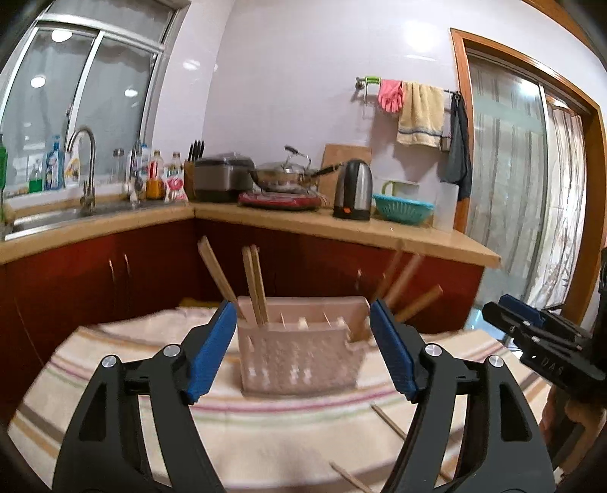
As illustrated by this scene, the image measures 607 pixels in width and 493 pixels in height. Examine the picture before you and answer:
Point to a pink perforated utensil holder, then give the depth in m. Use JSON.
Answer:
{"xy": [300, 353], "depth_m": 0.271}

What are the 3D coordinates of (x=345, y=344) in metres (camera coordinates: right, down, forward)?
(0.053, 0.130, 0.281)

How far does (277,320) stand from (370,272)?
0.45 metres

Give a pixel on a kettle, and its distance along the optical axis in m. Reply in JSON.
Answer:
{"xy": [353, 190], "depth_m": 0.807}

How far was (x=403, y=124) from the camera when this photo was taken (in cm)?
98.1

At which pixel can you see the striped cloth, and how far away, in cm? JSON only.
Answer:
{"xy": [266, 436], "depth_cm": 22.4}

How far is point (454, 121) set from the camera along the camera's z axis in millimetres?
882

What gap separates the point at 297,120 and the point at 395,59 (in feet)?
2.35

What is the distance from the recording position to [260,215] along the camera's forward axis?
78.7 centimetres

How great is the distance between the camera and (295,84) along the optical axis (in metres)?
1.19

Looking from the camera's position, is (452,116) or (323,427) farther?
(452,116)

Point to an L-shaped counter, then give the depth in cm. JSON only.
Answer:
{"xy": [342, 224], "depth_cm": 74.9}

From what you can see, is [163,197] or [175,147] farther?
[175,147]

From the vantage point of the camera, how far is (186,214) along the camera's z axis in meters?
0.84

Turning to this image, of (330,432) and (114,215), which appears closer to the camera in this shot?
(330,432)

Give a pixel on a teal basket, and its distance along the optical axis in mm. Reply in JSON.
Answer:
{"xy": [402, 207], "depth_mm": 877}

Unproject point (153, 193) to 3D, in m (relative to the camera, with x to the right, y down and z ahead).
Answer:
(-0.792, -0.267, 1.019)

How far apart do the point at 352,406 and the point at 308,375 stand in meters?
0.09

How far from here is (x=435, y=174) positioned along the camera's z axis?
1.04m

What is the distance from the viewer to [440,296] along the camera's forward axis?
63.1cm

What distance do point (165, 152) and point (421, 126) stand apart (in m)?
1.34

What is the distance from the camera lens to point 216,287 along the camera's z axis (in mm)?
935
